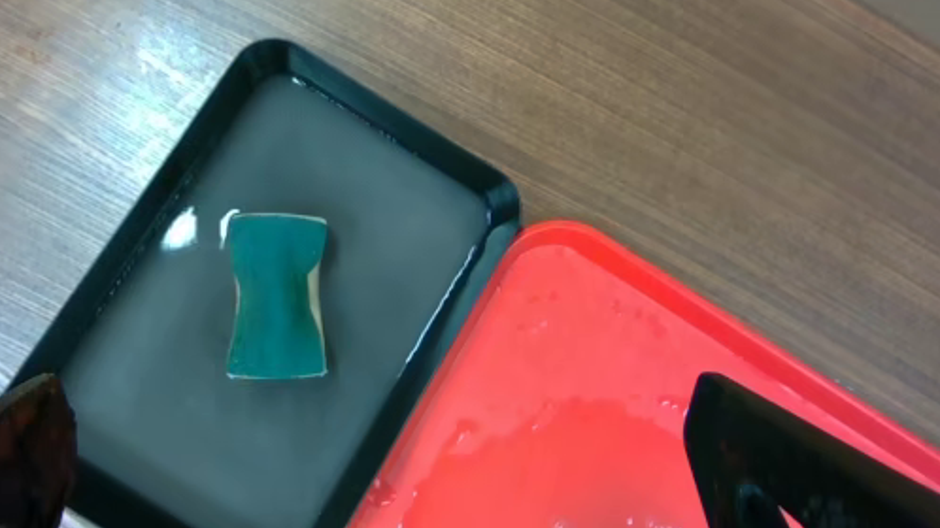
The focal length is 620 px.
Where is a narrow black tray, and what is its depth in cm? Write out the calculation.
Pixel: (212, 451)
Edge pixels: (115, 233), (406, 416)
Size in pixels = √((406 − 115)² + (416 − 233)²) = 344 px
Real size ≈ 19.5 cm
Distance = focal length × real size / size in pixels = 620 × 19.5 / 344 = 35.1 cm
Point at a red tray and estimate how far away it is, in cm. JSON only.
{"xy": [538, 445], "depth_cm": 36.8}
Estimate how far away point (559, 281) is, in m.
0.38
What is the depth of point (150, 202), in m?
0.35
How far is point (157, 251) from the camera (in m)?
0.36
